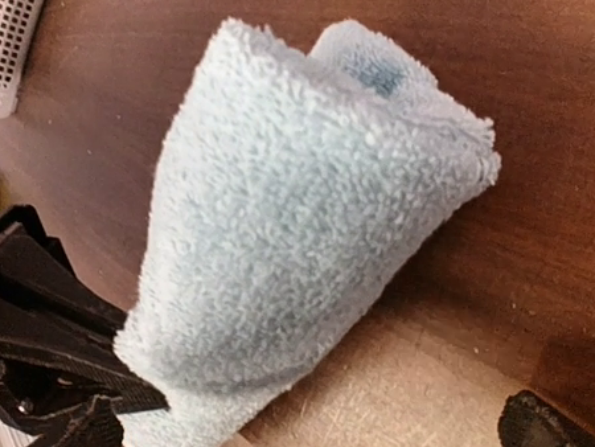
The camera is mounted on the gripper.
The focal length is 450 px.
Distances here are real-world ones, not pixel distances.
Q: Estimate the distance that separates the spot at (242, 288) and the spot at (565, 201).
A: ~8.4 cm
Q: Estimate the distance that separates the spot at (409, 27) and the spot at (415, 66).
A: ~2.9 cm
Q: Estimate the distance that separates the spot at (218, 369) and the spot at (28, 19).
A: ~55.7 cm
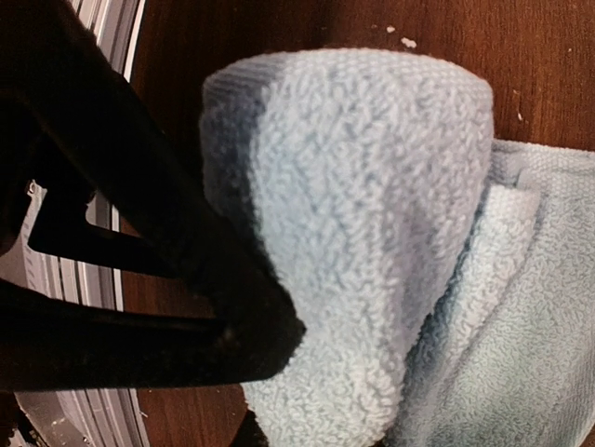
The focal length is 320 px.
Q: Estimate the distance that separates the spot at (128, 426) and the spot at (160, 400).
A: ~8.2 cm
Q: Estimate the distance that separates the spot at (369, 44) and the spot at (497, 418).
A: ~12.2 cm
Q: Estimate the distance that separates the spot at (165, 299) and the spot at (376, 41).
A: ~13.3 cm
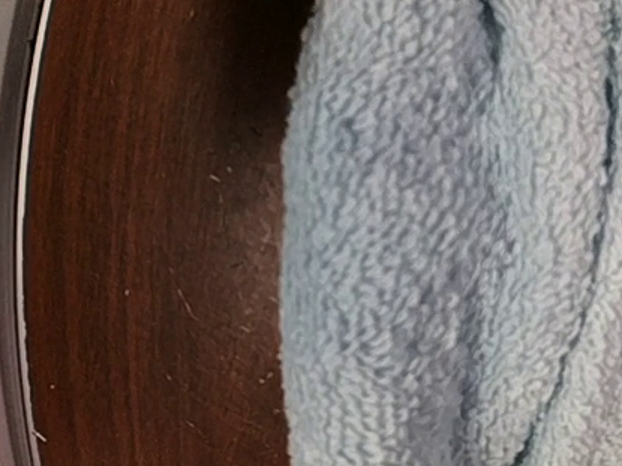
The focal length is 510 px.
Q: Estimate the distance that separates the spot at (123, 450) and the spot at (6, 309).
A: ~7.1 cm
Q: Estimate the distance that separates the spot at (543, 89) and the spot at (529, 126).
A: ~0.5 cm
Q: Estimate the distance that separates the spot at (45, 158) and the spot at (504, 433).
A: ~13.4 cm
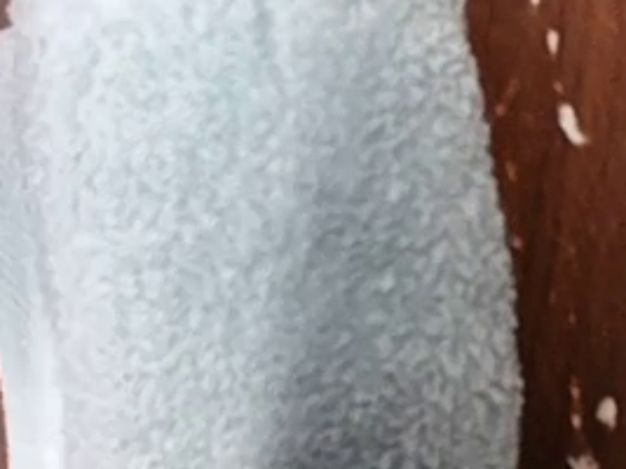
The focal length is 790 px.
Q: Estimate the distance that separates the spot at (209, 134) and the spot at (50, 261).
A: ~2.2 cm
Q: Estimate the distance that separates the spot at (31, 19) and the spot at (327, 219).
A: ~3.9 cm
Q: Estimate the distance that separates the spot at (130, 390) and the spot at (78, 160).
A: ~2.4 cm
